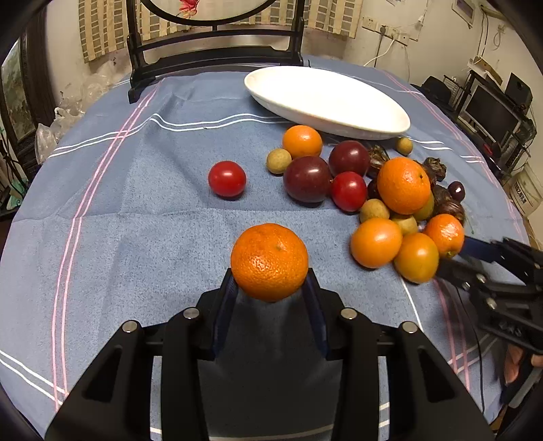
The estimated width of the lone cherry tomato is three centimetres.
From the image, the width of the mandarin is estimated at four centimetres.
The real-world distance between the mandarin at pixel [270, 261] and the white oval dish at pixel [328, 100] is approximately thirty centimetres.
